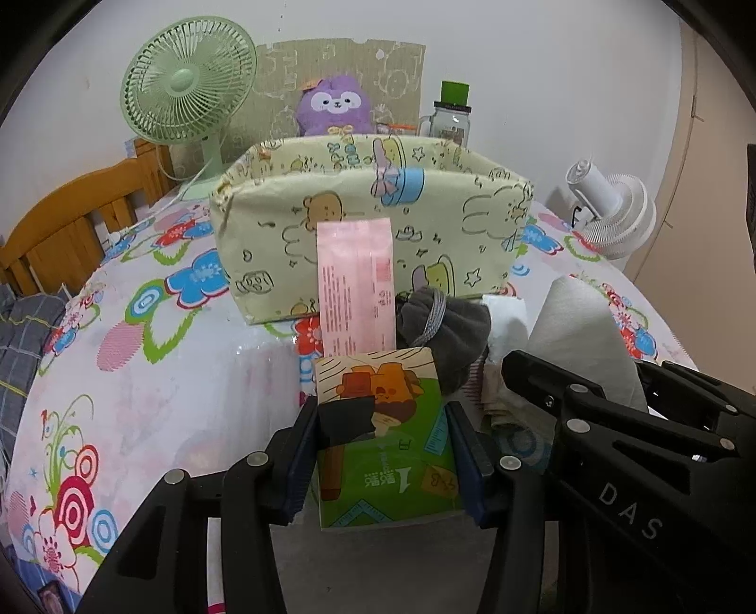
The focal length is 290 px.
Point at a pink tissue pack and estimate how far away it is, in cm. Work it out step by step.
Pixel: (355, 284)
Opposite edges: (318, 289), (393, 286)
Size in pixels = sqrt((393 - 318)^2 + (289 - 286)^2) = 75 px
True size: about 3.8 cm
Distance from the camera = focal length * true size / size in pixels = 290 * 3.8 / 75 = 14.7 cm
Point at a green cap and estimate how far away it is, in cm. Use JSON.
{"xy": [455, 93], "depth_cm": 38.0}
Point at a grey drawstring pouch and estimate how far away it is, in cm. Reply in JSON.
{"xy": [444, 326], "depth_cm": 15.1}
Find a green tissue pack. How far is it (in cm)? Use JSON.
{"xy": [383, 435], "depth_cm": 9.7}
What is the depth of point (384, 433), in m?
0.097
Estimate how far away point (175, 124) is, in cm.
25.4
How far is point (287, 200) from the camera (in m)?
0.126
